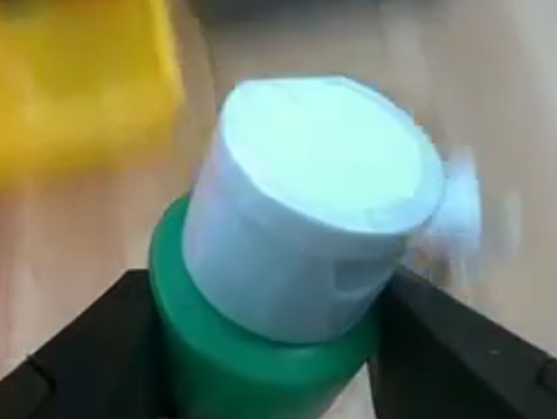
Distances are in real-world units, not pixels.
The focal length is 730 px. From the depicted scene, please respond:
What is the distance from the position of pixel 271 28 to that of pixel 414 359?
0.263 m

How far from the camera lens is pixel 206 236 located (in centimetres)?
8.3

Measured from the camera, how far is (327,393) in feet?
0.301

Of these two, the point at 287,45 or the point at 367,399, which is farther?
the point at 287,45

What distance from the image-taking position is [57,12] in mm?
338

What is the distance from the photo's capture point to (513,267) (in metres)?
0.278

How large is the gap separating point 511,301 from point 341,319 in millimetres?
203

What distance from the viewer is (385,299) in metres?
0.096

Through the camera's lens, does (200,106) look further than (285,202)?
Yes

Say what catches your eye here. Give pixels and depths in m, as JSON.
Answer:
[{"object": "green paint bottle", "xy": [256, 355], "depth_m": 0.086}, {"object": "white cap", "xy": [325, 189], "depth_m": 0.076}]

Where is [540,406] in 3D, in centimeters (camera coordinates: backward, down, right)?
(-6.8, 1.8, 2.3)

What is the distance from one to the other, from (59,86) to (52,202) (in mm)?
58

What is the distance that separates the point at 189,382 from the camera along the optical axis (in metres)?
0.090

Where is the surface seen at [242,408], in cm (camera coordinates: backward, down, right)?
(-8.9, 2.4, -0.5)

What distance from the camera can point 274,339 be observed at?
3.42 inches

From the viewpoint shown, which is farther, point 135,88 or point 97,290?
point 135,88

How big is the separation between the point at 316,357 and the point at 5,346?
22.6 cm

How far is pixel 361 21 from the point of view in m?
0.326
